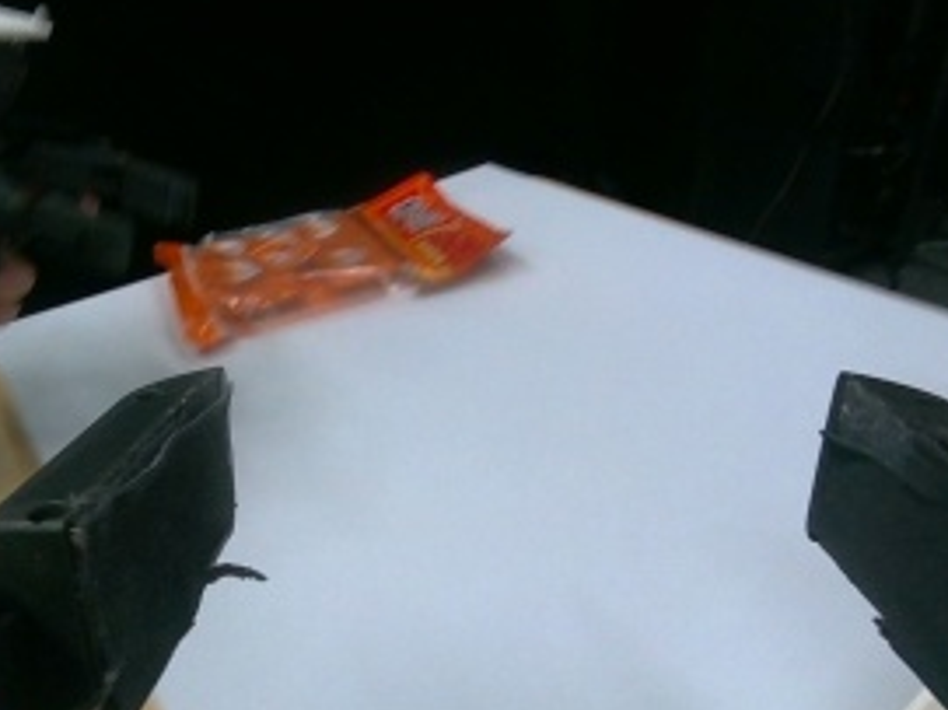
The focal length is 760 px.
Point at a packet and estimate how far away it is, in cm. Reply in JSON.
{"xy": [260, 278], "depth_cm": 56.4}
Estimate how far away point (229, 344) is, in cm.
53.1
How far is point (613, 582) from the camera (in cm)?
32.8
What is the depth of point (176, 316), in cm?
56.9
